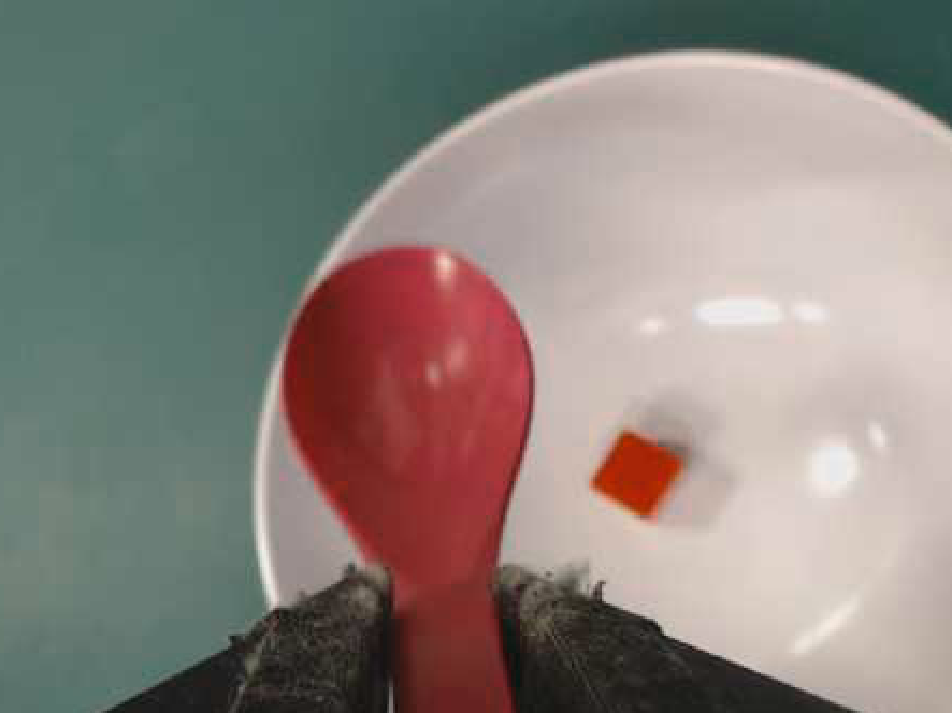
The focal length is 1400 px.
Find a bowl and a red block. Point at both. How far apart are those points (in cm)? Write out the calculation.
Bowl: pixel (901, 260), depth ≈ 25.6 cm
Red block: pixel (637, 471), depth ≈ 27.3 cm
Difference in the image plane ≈ 5.9 cm
Depth difference = 27.3 − 25.6 = 1.7 cm
Straight-line distance = √(difference in the image plane² + depth difference²) = √(5.9² + 1.7²) = 6.1 cm
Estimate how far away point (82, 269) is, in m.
0.355
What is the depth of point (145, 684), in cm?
34.3
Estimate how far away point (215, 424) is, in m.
0.339
